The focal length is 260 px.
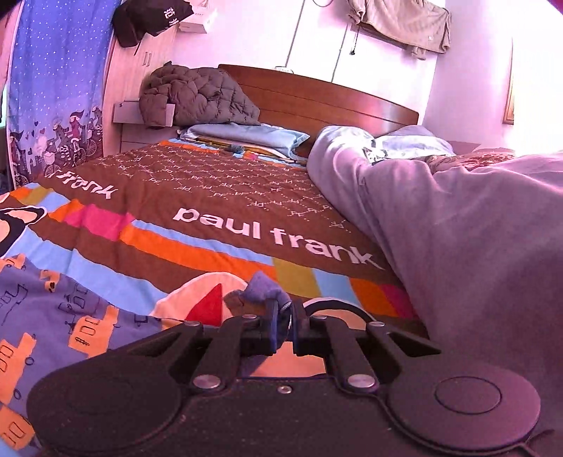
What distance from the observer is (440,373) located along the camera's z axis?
0.053 meters

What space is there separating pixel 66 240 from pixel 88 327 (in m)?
0.207

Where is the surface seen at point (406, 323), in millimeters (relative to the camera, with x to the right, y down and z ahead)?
(174, 116, 336)

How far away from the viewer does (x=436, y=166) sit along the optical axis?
0.582 metres

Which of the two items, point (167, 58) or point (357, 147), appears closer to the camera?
point (357, 147)

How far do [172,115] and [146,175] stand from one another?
0.776 meters

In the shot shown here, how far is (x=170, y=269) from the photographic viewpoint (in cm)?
34.0

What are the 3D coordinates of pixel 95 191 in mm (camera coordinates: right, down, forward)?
(-445, -122, 489)

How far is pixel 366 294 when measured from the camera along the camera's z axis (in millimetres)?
394

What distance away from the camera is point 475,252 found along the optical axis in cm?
19.9

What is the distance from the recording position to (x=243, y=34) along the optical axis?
1.472 m

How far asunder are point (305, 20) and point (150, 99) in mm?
1251

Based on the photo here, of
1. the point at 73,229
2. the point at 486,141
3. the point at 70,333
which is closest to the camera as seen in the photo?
the point at 70,333

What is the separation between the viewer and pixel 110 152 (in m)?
1.284

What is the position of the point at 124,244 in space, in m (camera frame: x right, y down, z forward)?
(-0.250, 0.002, 0.356)

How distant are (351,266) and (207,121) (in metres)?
1.267

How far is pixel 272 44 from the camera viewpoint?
150.4cm

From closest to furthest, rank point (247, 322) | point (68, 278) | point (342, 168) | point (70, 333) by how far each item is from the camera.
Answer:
point (247, 322)
point (70, 333)
point (68, 278)
point (342, 168)

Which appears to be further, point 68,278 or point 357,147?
point 357,147

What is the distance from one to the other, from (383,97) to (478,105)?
2.560 feet

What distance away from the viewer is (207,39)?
1.481m

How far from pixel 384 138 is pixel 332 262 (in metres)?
1.052

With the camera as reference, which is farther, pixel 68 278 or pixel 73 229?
pixel 73 229
